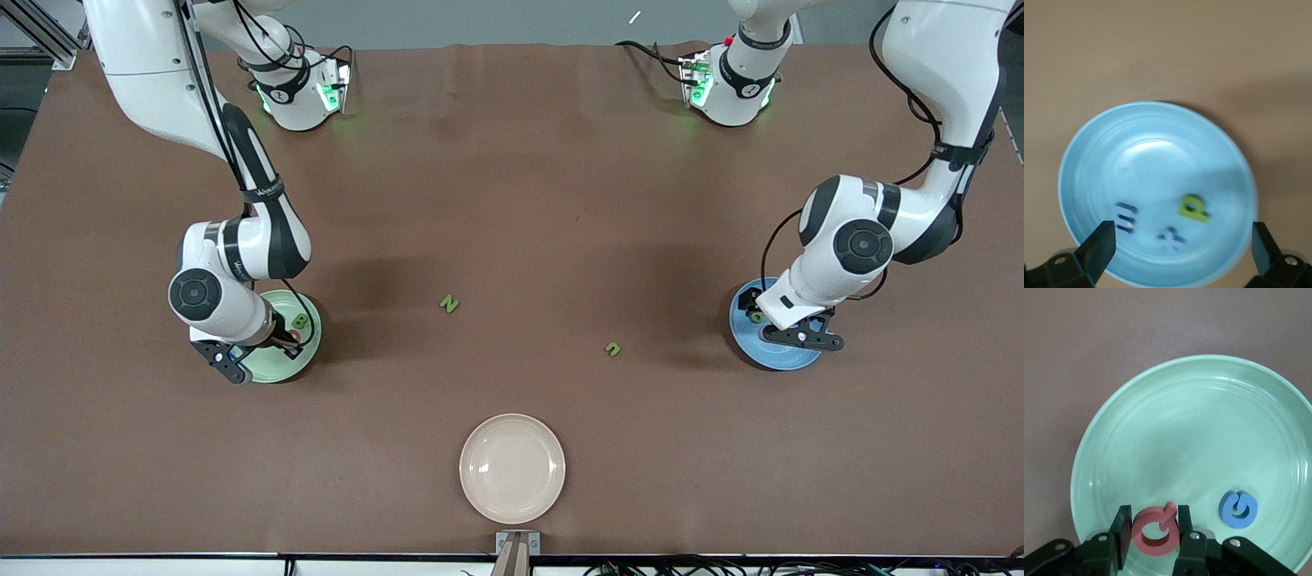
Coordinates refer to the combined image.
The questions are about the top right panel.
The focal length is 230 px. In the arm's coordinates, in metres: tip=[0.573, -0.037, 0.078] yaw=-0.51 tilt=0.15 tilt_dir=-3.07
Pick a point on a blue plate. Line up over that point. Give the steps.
Blue plate: pixel (1154, 155)
Spot straight below the gripper: (1196, 196)
Gap right in the image ≈ -0.044 m
Gap up in the image ≈ 0.041 m
Image right, in the arm's axes = (cos(yaw), sin(yaw)) = (cos(-0.51), sin(-0.51)) = (0.873, -0.488)
Image up, in the arm's axes = (-sin(yaw), cos(yaw)) = (0.488, 0.873)
Move = gap right * image right + gap up * image up = -0.044 * (0.873, -0.488) + 0.041 * (0.488, 0.873) = (-0.018, 0.057) m
New position = tip + move = (0.573, -0.037) + (-0.018, 0.057) = (0.555, 0.020) m
Length of the move = sqrt((-0.018)^2 + 0.057^2) = 0.060 m
Lined up to begin with (within 0.02 m)? 0.060 >= 0.02, so no
